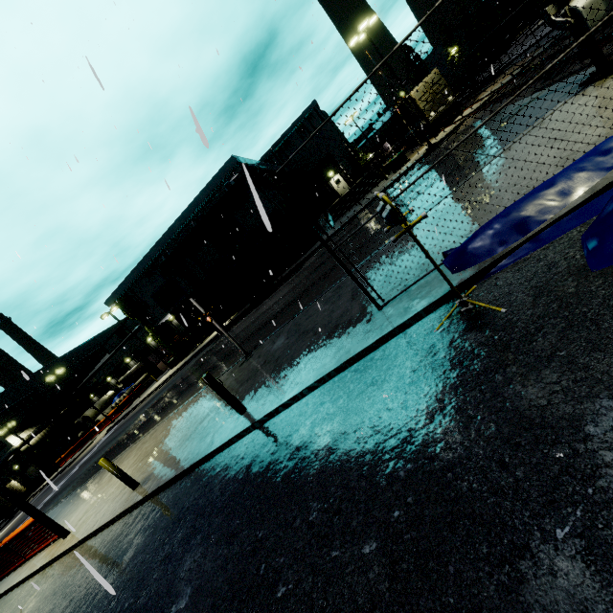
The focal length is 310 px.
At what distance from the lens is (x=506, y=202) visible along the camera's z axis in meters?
5.41

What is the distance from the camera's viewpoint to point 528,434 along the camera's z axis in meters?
2.29

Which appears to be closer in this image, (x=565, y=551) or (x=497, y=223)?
(x=565, y=551)

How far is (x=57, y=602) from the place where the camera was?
6301 millimetres

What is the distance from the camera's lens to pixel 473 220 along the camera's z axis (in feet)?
19.1

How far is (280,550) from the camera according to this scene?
10.3 ft

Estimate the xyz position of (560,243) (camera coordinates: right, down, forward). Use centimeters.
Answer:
(309, -76, 372)

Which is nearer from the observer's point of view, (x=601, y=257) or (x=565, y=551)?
(x=565, y=551)

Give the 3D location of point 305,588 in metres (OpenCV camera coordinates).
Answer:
(-0.01, 2.41, 2.62)

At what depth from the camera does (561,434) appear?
213cm

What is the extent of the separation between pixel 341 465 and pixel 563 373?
2321 millimetres

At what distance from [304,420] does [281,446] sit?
1.73ft

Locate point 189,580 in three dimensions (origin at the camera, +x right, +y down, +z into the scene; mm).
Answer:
(-1459, 3412, 3811)

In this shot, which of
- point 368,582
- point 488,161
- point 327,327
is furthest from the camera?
point 488,161

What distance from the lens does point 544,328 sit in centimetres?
293

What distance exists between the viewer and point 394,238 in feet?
11.3

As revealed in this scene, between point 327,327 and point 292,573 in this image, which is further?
point 327,327

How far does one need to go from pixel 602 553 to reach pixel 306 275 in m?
17.7

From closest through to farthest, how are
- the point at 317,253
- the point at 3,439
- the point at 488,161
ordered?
the point at 488,161, the point at 317,253, the point at 3,439

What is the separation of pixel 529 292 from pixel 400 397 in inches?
73.5

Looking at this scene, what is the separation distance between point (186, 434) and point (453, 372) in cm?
799

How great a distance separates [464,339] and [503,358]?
647 mm

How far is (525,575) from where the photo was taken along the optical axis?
5.65 ft
